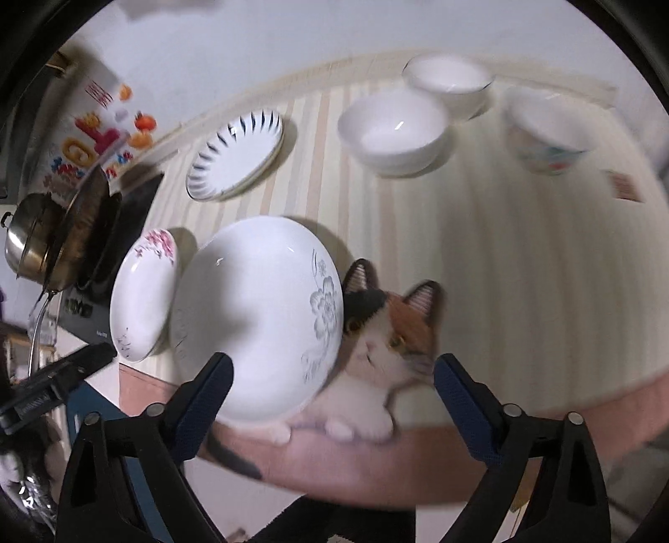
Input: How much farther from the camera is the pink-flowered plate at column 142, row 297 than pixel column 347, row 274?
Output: The depth of the pink-flowered plate at column 142, row 297 minus the depth of pixel column 347, row 274 comes out to 9.9 centimeters.
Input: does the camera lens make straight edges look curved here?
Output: yes, wide-angle distortion
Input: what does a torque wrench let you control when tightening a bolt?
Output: how tight it gets
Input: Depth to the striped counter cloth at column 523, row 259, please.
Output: The distance from the camera to the striped counter cloth at column 523, row 259 is 19.6 centimeters.
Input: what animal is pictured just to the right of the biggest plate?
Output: it's a cat with white, orange and dark fur.
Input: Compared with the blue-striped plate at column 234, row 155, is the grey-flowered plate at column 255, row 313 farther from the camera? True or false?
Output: false
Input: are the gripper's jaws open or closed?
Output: open
